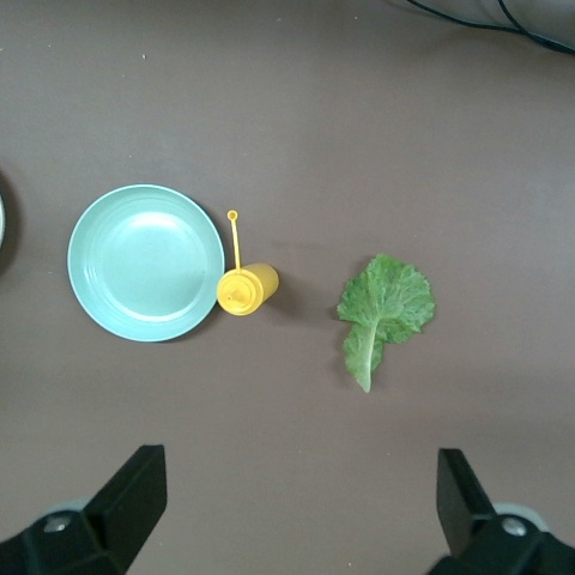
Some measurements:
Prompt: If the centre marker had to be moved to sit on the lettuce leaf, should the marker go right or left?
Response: right

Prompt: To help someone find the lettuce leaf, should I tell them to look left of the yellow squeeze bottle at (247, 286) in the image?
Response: no

